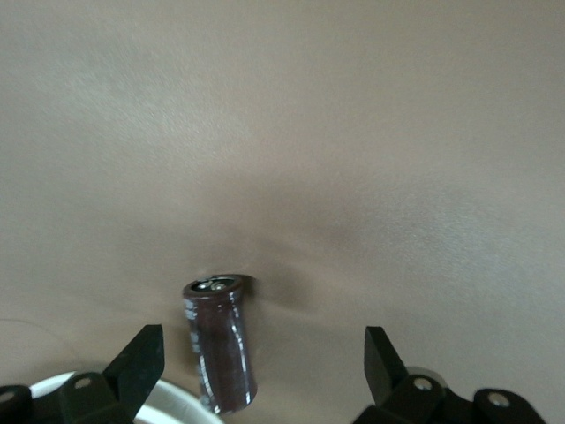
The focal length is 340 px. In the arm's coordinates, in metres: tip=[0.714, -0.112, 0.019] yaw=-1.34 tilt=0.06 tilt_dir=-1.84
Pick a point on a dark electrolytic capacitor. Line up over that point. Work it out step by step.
Dark electrolytic capacitor: pixel (213, 298)
Where the gripper would land: (264, 323)
Error right in the image: about -0.023 m
Error up in the image: about 0.025 m
Image right, in the arm's axes = (cos(yaw), sin(yaw)) = (cos(-1.34), sin(-1.34)) = (0.229, -0.973)
Image up, in the arm's axes = (-sin(yaw), cos(yaw)) = (0.973, 0.229)
Move = error right * image right + error up * image up = -0.023 * (0.229, -0.973) + 0.025 * (0.973, 0.229) = (0.019, 0.028) m
Target = tip + move = (0.714, -0.112) + (0.019, 0.028) = (0.733, -0.084) m
Distance to move = sqrt(0.019^2 + 0.028^2) = 0.034 m
Lined up before the move (within 0.02 m)? 0.034 >= 0.02, so no
